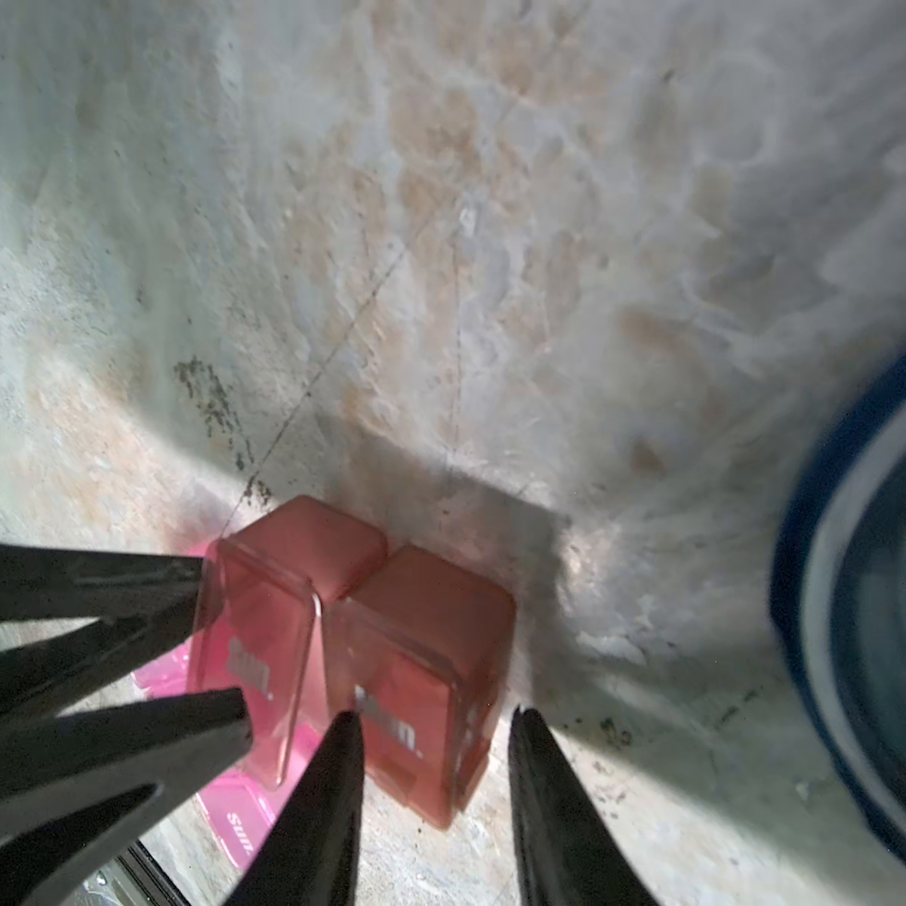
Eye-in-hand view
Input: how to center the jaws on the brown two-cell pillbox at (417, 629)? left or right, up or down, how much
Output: left by 0.002 m, then up by 0.025 m
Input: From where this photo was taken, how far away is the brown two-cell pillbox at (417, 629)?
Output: 0.085 m
